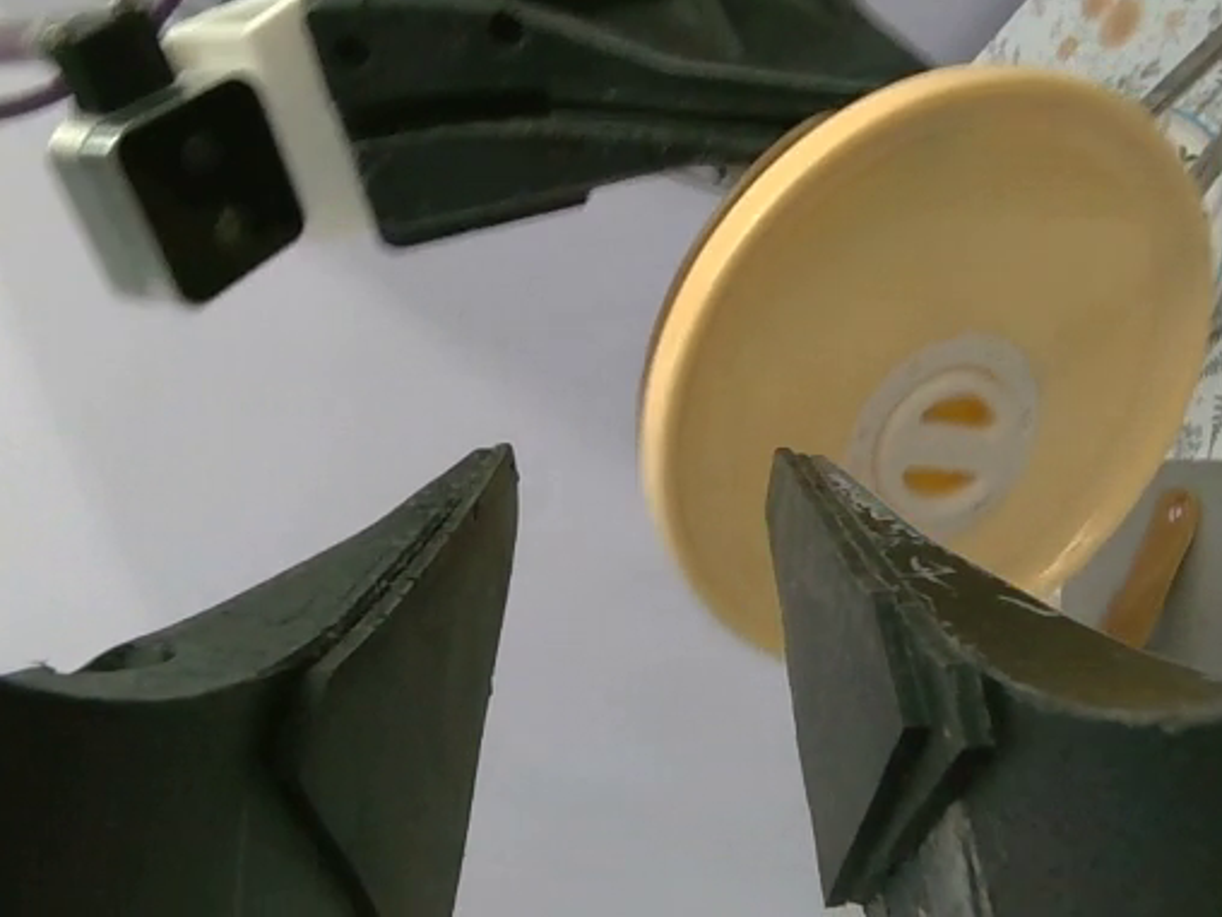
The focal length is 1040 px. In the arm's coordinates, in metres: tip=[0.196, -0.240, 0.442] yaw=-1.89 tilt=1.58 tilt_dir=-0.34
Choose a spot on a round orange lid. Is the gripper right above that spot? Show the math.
Round orange lid: at (939, 314)
Where the gripper would land: right of the picture
Error right in the picture ≈ 0.014 m, ignoring height (the point only appears left of the landing spot because of the viewpoint)
Error up in the picture ≈ 0.038 m
Picture right, in the arm's axes = (cos(yaw), sin(yaw)) = (cos(-1.89), sin(-1.89)) = (-0.314, -0.949)
Picture up, in the arm's axes = (-sin(yaw), cos(yaw)) = (0.949, -0.314)
Move = error right × picture right + error up × picture up = 0.014 × (-0.314, -0.949) + 0.038 × (0.949, -0.314) = (0.032, -0.025) m
Goal = tip + move = (0.196, -0.240) + (0.032, -0.025) = (0.228, -0.265) m
Length of the move = √(0.032² + (-0.025)²) = 0.041 m
Lined up (within 0.02 m)? 0.041 ≥ 0.02, so no
